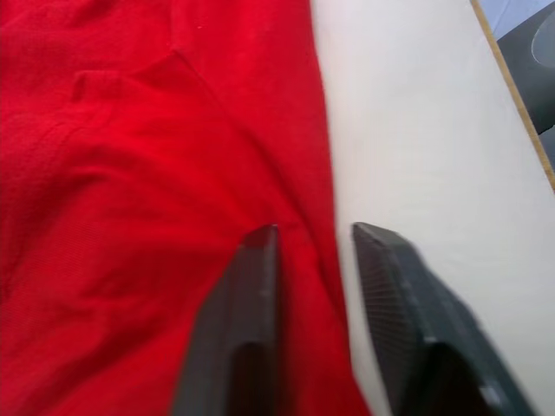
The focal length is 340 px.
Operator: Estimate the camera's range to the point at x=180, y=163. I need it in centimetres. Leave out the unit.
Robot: 10.6
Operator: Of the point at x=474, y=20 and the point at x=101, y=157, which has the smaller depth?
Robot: point at x=101, y=157
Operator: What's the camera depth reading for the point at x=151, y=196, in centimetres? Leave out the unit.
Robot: 10.1
